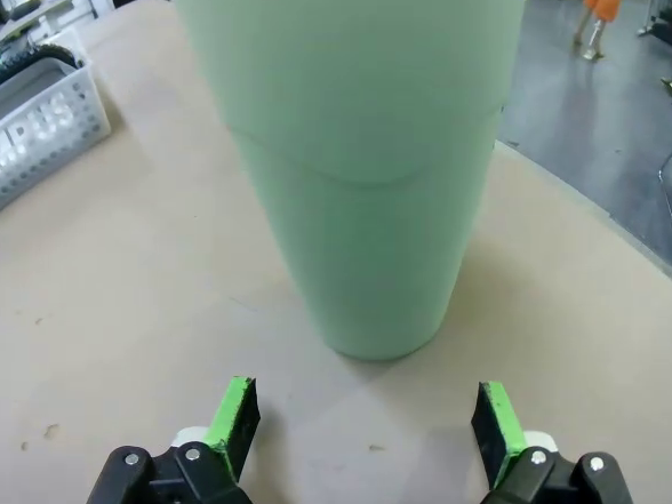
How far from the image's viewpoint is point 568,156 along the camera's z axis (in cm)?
139.3

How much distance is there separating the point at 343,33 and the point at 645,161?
1.842 meters

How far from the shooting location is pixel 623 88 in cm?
170.7

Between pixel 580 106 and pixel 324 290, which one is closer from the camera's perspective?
pixel 324 290

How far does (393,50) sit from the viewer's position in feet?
0.207

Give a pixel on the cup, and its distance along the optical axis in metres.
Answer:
(362, 162), 0.084 metres

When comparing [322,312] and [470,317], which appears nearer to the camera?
[322,312]

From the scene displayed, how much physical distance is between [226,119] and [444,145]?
0.051 m

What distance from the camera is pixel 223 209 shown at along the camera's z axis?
0.248m

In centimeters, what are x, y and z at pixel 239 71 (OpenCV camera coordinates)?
(-1.9, -3.5, 7.4)

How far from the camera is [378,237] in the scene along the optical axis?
104 mm

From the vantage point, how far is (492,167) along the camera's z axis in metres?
0.248

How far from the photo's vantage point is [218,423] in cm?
11.2

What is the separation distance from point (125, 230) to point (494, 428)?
0.798ft

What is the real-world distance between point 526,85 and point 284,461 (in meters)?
2.031

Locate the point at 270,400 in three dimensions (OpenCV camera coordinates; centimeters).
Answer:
(-2.8, 6.3, 16.7)

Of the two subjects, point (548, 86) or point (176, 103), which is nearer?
point (176, 103)

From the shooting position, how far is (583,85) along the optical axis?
1721 mm
